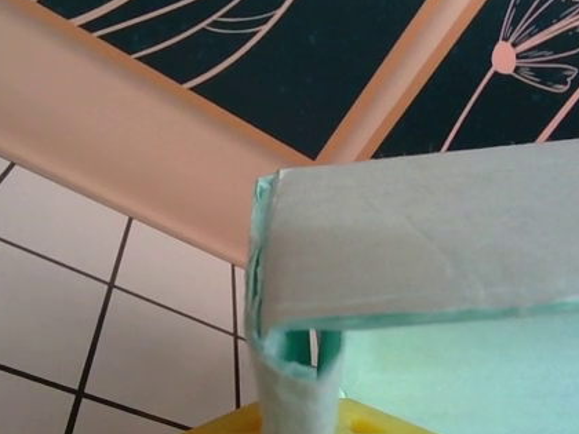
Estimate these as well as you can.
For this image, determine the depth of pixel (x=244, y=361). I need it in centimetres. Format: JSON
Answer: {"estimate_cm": 39.4}
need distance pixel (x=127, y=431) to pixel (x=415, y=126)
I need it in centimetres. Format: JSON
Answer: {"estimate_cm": 34.9}
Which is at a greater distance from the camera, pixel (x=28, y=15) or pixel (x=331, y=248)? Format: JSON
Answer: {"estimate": "pixel (x=28, y=15)"}
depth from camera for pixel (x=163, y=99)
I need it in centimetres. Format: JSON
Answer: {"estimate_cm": 46.1}
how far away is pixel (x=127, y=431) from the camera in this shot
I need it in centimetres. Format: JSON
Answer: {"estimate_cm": 29.0}
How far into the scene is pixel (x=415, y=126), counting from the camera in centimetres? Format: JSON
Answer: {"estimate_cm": 49.5}
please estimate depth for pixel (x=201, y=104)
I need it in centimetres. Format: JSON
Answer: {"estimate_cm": 46.5}
